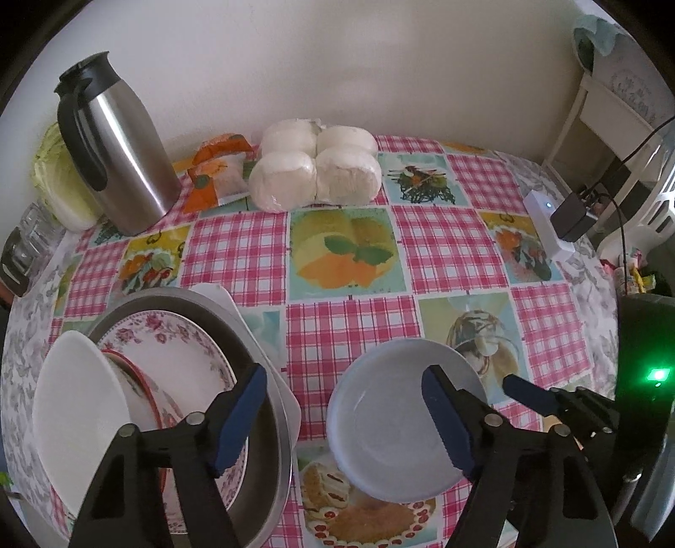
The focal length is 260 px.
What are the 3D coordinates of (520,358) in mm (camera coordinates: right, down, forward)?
(190, 66, 222)

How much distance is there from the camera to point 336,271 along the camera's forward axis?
0.260 m

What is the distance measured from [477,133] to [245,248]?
50.0cm

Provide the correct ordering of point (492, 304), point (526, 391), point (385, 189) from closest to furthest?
1. point (526, 391)
2. point (492, 304)
3. point (385, 189)

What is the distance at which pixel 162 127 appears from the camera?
0.312 meters

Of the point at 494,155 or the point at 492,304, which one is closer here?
the point at 492,304

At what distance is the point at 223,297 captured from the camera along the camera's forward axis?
21.1 cm

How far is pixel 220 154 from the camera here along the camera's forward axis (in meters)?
0.302

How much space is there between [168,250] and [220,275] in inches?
3.72

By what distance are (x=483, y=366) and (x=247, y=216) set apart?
31.1cm

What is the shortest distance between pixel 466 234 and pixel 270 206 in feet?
0.776

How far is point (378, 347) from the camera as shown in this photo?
0.174 meters

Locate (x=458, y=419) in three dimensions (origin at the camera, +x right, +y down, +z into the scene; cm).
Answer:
(3.9, 4.1, 7.4)

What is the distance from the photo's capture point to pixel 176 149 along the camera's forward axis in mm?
361

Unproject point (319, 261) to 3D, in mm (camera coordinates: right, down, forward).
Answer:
(-23, -36, 264)

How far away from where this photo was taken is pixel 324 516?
15.9 centimetres

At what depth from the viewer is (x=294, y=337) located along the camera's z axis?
0.230 metres

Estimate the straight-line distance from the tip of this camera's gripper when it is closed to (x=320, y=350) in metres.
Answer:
0.098

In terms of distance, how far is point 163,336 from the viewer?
18.3 centimetres

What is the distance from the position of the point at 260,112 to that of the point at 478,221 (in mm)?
391

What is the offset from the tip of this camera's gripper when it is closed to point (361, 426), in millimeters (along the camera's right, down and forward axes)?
(15, 62, 44)

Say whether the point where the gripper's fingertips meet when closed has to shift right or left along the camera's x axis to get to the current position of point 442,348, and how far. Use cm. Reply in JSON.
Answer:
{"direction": "right", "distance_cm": 7.3}

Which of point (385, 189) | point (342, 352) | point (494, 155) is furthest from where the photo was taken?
point (494, 155)

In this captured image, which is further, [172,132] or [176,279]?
[172,132]

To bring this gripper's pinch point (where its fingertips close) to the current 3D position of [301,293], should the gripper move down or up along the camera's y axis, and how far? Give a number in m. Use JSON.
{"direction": "up", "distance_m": 0.038}

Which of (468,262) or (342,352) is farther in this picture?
(468,262)

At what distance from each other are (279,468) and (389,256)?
0.725 ft
